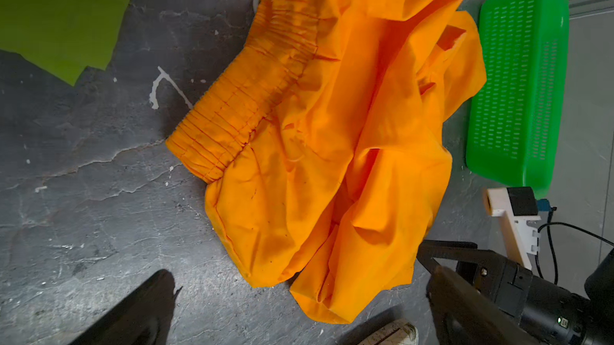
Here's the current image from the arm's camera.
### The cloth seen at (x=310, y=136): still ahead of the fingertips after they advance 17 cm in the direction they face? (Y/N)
N.

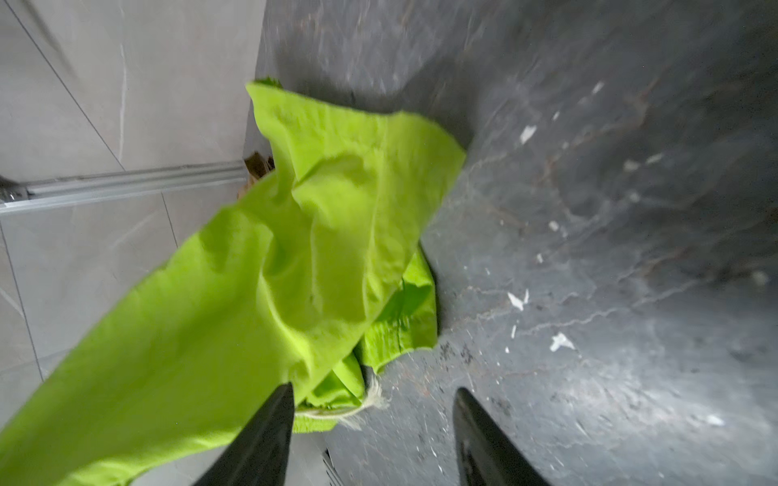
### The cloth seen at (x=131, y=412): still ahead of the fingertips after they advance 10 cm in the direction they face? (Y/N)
N.

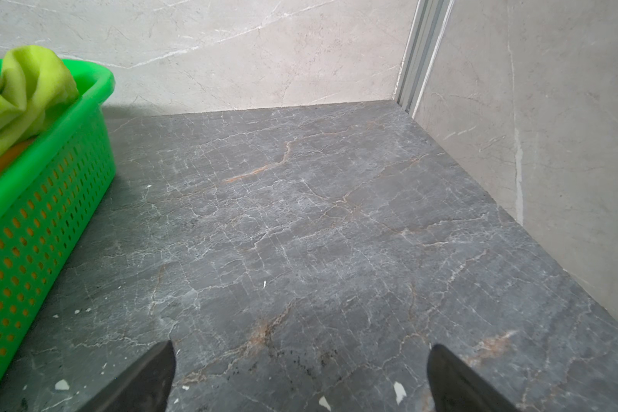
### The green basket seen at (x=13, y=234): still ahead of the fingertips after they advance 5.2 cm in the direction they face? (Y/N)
Y.

